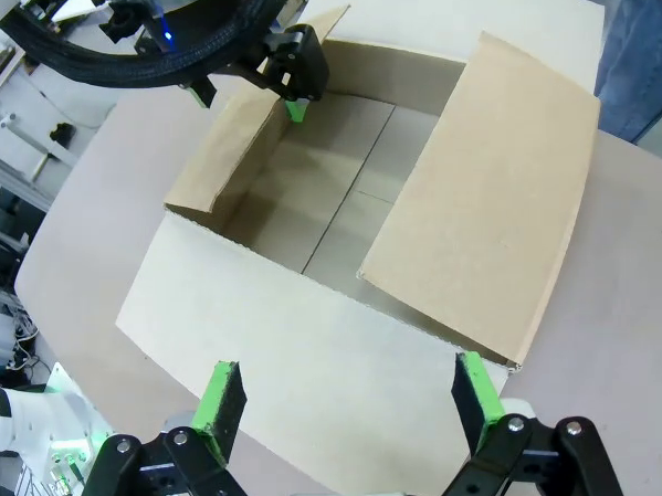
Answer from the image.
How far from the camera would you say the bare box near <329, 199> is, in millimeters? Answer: 437 mm
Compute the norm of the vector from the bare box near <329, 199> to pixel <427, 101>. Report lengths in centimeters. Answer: 15.7 cm
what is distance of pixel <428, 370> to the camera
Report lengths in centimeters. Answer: 25.3 cm
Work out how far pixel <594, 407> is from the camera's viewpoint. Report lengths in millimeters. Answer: 284 mm
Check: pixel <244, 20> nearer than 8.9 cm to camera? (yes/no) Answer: no
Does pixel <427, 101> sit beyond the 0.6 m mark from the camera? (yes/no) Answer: no
